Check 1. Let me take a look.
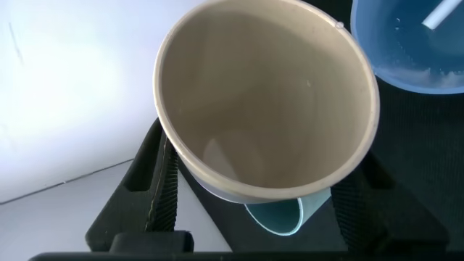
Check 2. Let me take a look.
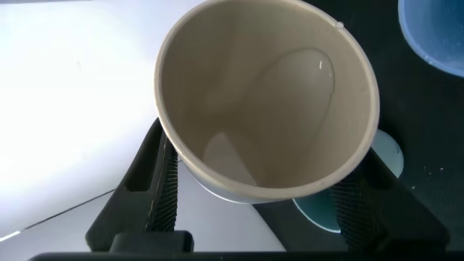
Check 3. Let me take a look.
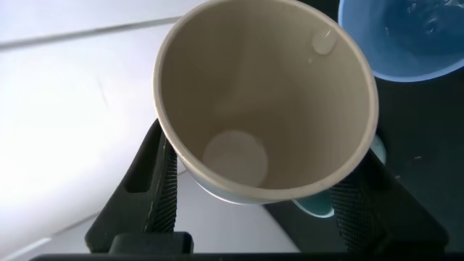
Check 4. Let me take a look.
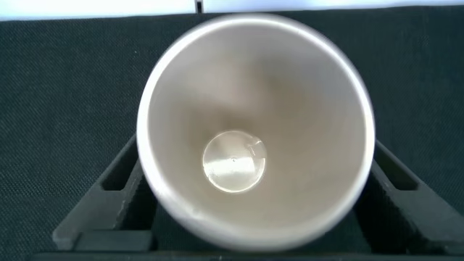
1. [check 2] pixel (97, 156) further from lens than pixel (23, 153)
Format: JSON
{"result": true}
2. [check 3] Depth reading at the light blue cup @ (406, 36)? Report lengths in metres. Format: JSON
{"result_m": 0.18}
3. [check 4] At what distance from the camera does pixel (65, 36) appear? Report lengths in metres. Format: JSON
{"result_m": 0.19}
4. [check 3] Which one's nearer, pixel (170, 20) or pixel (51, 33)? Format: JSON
{"result": "pixel (51, 33)"}
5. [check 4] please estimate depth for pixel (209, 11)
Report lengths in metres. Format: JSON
{"result_m": 0.20}
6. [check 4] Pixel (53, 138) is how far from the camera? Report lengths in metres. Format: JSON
{"result_m": 0.17}
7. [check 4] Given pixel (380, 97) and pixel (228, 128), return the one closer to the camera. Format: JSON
{"result": "pixel (228, 128)"}
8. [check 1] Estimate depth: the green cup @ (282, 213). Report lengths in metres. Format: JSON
{"result_m": 0.24}
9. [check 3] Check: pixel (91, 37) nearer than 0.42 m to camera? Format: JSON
{"result": true}
